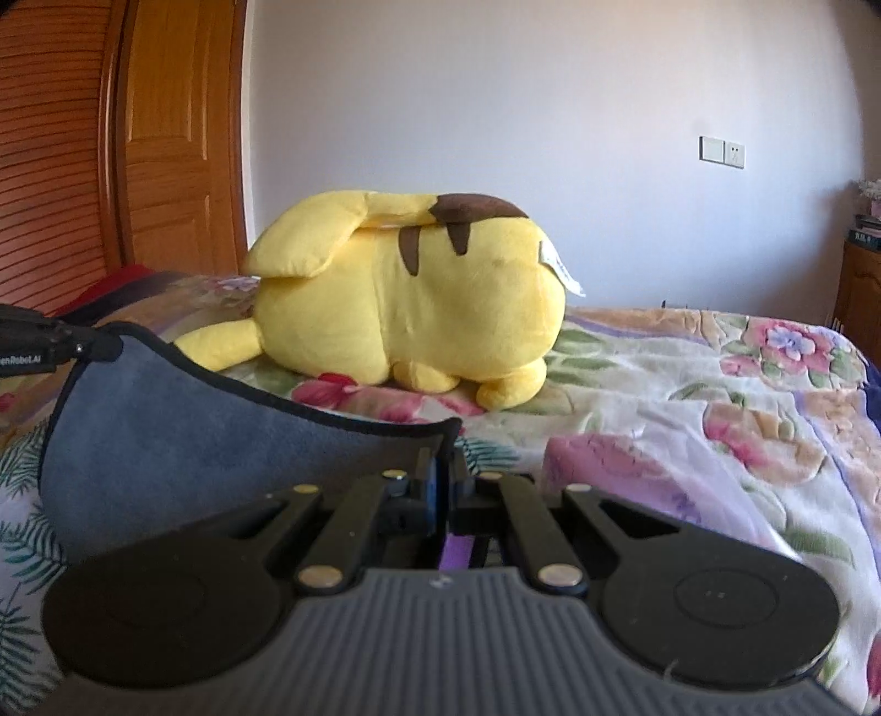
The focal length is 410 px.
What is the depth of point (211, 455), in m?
0.175
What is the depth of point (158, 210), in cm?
118.5
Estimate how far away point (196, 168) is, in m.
1.308
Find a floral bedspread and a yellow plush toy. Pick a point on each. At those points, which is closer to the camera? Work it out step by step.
Floral bedspread: pixel (738, 426), depth ≈ 35.4 cm
Yellow plush toy: pixel (433, 292), depth ≈ 41.6 cm
Compare the depths: 35.4 < 41.6
Closer to the camera: floral bedspread
